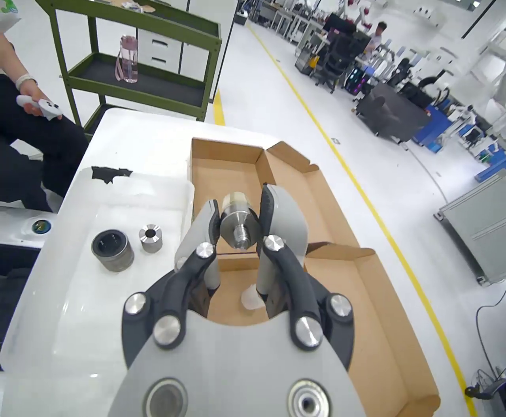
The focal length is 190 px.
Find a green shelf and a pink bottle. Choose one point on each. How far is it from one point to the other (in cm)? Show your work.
Green shelf: pixel (158, 19), depth: about 65.4 cm
Pink bottle: pixel (127, 59), depth: about 91.0 cm
Offset across the image: about 28.3 cm
Depth offset = 91.0 - 65.4 = 25.6 cm
Total distance = sqrt(offset across the image^2 + depth offset^2) = sqrt(28.3^2 + 25.6^2) = 38.2 cm
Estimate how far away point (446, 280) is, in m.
1.51
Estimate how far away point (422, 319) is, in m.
1.19
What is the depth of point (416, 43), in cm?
403.5
